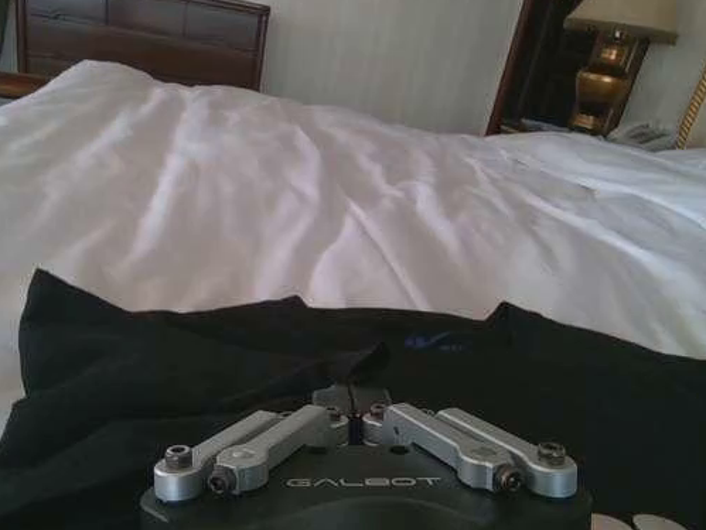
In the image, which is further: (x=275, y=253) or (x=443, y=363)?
(x=275, y=253)

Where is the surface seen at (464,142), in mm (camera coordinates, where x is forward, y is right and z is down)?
(1531, 298, -330)

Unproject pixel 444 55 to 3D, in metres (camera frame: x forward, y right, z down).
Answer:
(3.489, 0.560, -1.286)

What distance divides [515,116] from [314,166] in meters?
3.12

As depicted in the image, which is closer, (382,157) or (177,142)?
(177,142)

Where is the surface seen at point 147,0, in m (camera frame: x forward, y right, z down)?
(2.568, -0.963, -1.242)

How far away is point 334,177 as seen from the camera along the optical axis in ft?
2.47

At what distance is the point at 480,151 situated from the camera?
1.41 m

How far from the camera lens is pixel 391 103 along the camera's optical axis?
3525 mm

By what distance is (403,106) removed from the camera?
3552 mm

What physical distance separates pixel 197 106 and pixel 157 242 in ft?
2.26

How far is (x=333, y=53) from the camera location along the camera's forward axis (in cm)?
332.9

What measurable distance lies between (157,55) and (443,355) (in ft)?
9.00

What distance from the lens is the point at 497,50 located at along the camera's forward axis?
3.55 meters

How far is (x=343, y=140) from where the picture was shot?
42.87 inches

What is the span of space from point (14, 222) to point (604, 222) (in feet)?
2.48

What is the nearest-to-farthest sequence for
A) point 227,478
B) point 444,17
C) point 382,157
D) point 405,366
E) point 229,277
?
point 227,478, point 405,366, point 229,277, point 382,157, point 444,17

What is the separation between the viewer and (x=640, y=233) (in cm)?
81.3

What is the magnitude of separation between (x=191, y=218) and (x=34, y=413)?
1.043 ft

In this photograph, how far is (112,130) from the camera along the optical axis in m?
0.76

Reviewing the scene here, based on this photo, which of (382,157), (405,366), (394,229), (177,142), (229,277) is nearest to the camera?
(405,366)

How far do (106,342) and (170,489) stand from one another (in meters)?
0.17

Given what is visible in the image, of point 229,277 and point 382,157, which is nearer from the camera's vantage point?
point 229,277
